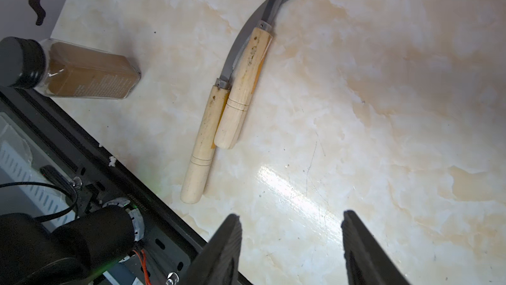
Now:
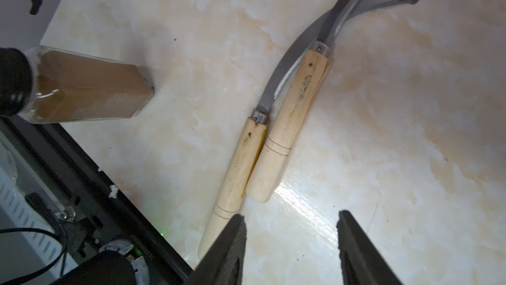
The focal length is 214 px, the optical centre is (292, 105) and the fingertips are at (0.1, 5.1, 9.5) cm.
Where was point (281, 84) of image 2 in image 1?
[237, 57]
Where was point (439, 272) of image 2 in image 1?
[364, 189]
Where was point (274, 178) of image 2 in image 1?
[234, 128]
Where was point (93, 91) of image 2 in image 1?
[90, 71]
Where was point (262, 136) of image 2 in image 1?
[224, 98]
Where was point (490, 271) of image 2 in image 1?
[401, 183]
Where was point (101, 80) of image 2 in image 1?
[96, 64]
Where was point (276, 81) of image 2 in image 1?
[233, 55]
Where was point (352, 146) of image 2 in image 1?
[294, 100]
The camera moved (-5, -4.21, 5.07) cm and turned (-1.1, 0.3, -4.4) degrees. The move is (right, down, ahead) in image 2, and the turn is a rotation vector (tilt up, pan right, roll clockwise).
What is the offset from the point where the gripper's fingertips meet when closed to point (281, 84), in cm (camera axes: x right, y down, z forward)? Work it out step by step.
Match in image 1: (237, 57)
Lens distortion: small
With the camera's turn undone = (237, 57) rotated by (1.1, -0.3, 4.4) degrees = (240, 48)
Parallax in x = 240 - 281 = -41 px
Pixels from centre = 240 - 292 = -52 px
Depth = (focal length * move right - pixels from centre * move ahead) / parallax = (214 * (-5) - (-52) * 5.07) / (-41) = (-1070 - (-263.64)) / (-41) = -806.36 / (-41) = 19.7 cm
Right of the camera = (x - centre x) * depth / focal length = (281 - 292) * 19.7 / 214 = -1.0 cm
Down from the camera = (y - centre y) * depth / focal length = (84 - 105) * 19.7 / 214 = -1.9 cm
Offset = (right, down, depth) - fingertips = (-1.0, -1.9, 19.7) - (0.1, 5.1, 9.5) = (-1.1, -7.0, 10.2) cm
If I closed now, would that point be between the fingertips? no
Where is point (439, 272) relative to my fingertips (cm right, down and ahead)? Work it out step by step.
Match in image 1: (364, 189)
Lens distortion: small
With the camera's turn undone = (364, 189) rotated by (1.1, -0.3, 4.4) degrees = (356, 189)
Parallax in x = 356 - 439 = -83 px
Pixels from centre = 356 - 292 = 64 px
Depth = (focal length * move right - pixels from centre * move ahead) / parallax = (214 * (-5) - 64 * 5.07) / (-83) = (-1070 - 324.48) / (-83) = -1394.48 / (-83) = 16.8 cm
Right of the camera: about 11.6 cm
Down from the camera: about 12.3 cm
Offset = (right, down, depth) - fingertips = (11.6, 12.3, 16.8) - (0.1, 5.1, 9.5) = (11.5, 7.2, 7.3) cm
If I closed now, would that point be between the fingertips? no
